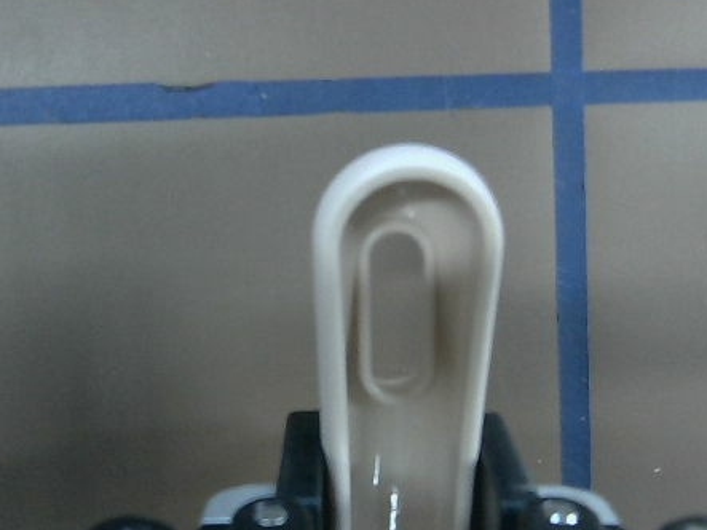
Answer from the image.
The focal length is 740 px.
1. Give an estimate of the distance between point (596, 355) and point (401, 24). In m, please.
0.113
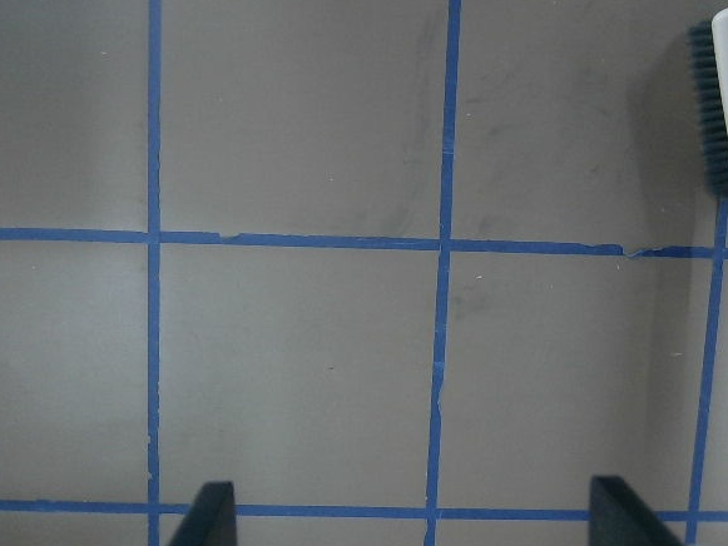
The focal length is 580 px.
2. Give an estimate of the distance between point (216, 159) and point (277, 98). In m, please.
0.072
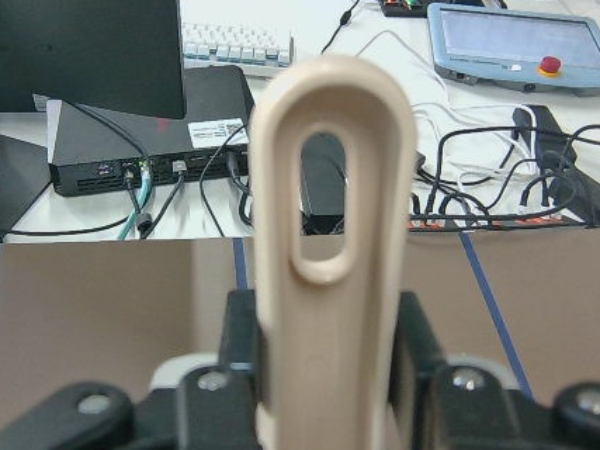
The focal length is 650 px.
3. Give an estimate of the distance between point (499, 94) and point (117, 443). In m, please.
1.294
